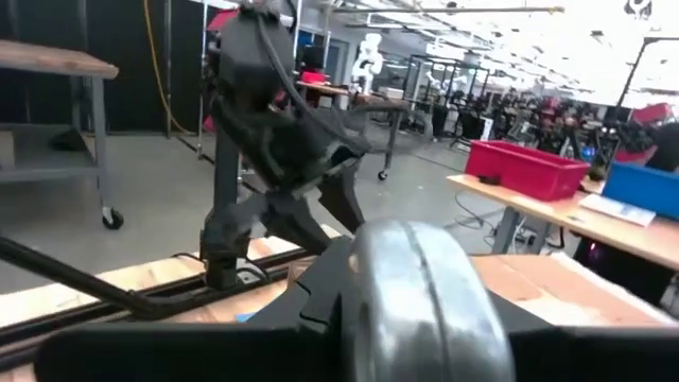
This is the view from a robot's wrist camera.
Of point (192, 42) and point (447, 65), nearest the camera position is point (192, 42).
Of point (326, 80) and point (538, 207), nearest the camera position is point (538, 207).
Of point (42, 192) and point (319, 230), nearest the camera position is point (319, 230).
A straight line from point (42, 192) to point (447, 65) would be 5.6 meters long.
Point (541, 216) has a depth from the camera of 1.6 meters.
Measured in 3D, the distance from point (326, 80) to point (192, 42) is 1.7 meters.
